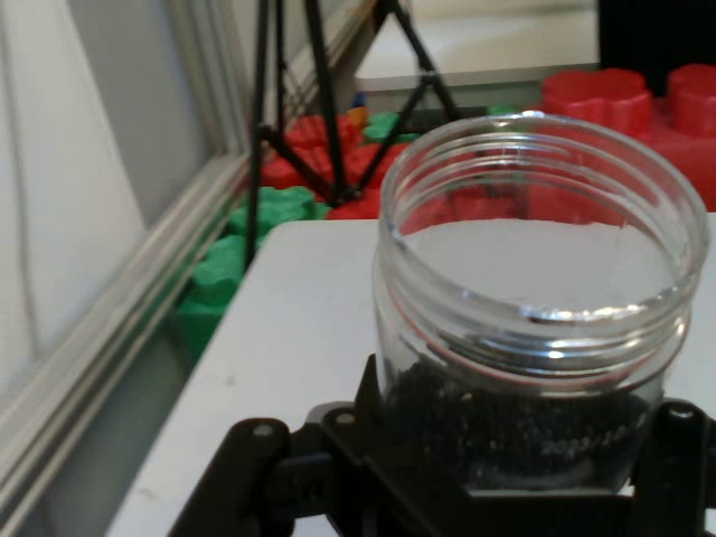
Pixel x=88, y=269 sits 2.6 ft from the camera.
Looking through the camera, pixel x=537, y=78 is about 4.0 ft away.
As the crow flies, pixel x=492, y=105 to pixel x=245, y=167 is 1.6 ft.
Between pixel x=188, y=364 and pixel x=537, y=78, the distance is 2.5 ft.
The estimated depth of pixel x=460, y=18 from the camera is 5.1 ft.
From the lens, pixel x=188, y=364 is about 3.5 ft away.
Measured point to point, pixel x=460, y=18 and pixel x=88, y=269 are 3.6 ft apart.
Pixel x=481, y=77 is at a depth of 4.0 ft.
